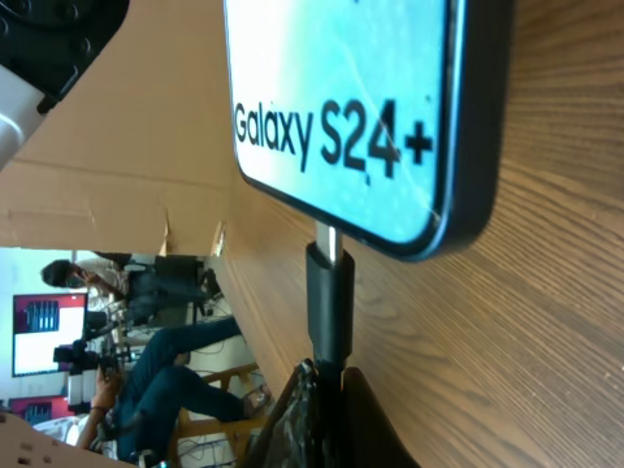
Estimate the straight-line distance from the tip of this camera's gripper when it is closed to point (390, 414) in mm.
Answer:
337

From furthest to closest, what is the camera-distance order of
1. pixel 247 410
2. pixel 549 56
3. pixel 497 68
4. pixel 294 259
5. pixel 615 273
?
pixel 247 410
pixel 294 259
pixel 549 56
pixel 615 273
pixel 497 68

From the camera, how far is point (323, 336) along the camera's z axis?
0.087 m

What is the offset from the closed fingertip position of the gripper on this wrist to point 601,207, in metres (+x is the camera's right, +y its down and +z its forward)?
(0.165, -0.050, 0.142)

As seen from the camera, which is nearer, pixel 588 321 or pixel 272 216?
pixel 588 321

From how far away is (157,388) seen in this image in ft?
6.061

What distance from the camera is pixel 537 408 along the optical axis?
266mm

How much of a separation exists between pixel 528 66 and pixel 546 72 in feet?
0.052

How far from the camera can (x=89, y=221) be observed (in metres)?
0.757

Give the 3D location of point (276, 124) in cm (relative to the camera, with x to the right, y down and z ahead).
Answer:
(-0.7, -2.1, 7.9)

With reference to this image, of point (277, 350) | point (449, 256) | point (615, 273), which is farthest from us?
point (277, 350)

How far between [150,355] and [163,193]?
1.579 metres

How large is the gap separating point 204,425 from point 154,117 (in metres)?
1.648

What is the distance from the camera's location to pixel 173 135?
757mm

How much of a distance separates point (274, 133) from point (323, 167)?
0.063ft

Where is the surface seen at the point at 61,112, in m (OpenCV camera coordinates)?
(-0.385, -0.188, 0.673)

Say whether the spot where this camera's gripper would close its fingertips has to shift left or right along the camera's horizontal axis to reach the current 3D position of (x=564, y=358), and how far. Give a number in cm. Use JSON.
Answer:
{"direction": "right", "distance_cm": 15.1}

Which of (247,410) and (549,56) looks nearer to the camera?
(549,56)

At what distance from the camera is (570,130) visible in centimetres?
25.5

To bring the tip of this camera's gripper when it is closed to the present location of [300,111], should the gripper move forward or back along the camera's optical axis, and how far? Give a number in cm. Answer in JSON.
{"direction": "back", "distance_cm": 2.6}

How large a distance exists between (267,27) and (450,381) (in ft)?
1.056

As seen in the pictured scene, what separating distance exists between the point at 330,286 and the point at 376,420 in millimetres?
27

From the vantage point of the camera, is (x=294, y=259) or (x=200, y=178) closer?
(x=294, y=259)

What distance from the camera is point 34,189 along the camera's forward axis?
70.2 cm

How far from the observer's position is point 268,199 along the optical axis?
2.230ft

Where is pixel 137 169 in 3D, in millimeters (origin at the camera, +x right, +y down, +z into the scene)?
(-304, -113, 755)

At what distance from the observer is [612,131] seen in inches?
9.15
